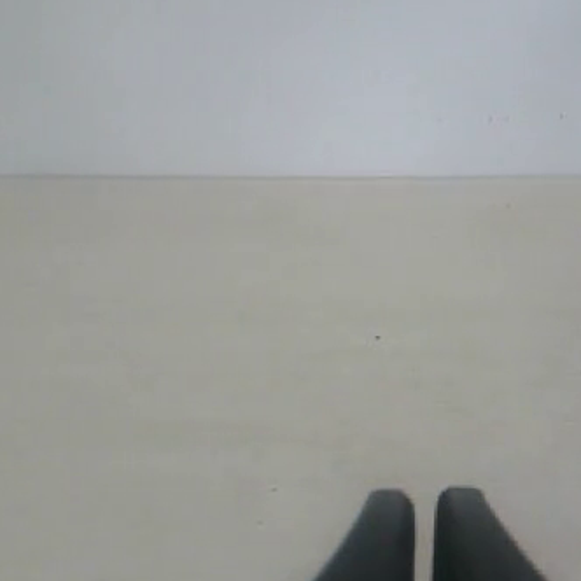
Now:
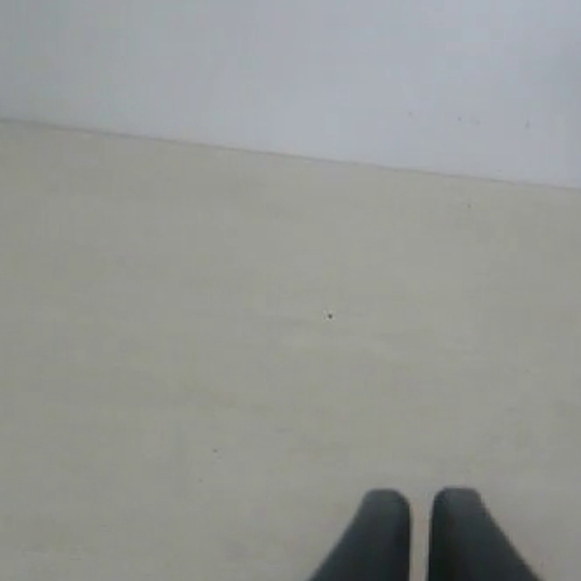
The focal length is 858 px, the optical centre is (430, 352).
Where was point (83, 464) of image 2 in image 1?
[140, 506]
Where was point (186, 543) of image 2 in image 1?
[245, 579]
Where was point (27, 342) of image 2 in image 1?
[80, 387]
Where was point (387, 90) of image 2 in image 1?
[415, 94]
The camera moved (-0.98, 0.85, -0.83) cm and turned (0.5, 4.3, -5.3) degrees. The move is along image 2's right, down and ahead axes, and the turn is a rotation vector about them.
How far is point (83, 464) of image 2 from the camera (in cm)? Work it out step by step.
In image 1: (140, 506)
Lens distortion: small
Corrected for the turn = (140, 506) rotated by (-0.5, -4.3, 5.3) degrees = (52, 487)
Parallax in x = 52 − 83 = -31 px
Pixels from centre = 52 − 430 = -378 px
Depth = (focal length × move right − pixels from centre × move ahead) / parallax = (858 × (-0.98) − (-378) × (-0.83)) / (-31) = (-840.84 − 313.74) / (-31) = -1154.58 / (-31) = 37.2 cm
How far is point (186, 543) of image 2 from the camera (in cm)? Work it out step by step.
In image 1: (245, 579)
Lens distortion: small
Corrected for the turn = (245, 579) rotated by (-0.5, -4.3, 5.3) degrees = (155, 570)
Parallax in x = 155 − 186 = -31 px
Pixels from centre = 155 − 430 = -275 px
Depth = (focal length × move right − pixels from centre × move ahead) / parallax = (858 × (-0.98) − (-275) × (-0.83)) / (-31) = (-840.84 − 228.25) / (-31) = -1069.09 / (-31) = 34.5 cm
